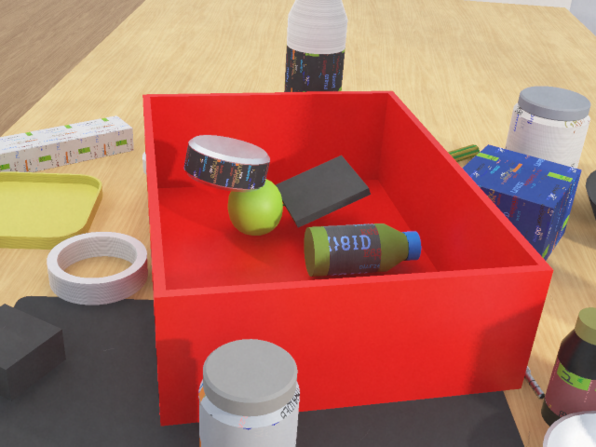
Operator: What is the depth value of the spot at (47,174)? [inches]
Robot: roughly 35.0 inches
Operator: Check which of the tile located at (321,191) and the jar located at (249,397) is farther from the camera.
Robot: the tile
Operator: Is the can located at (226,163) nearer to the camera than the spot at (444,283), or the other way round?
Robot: the spot at (444,283)
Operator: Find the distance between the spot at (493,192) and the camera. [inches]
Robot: roughly 30.2 inches
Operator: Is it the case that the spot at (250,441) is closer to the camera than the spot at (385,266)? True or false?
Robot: true
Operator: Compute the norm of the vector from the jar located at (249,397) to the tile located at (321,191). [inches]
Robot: roughly 15.1 inches
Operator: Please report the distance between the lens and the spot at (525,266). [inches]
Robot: roughly 22.2 inches
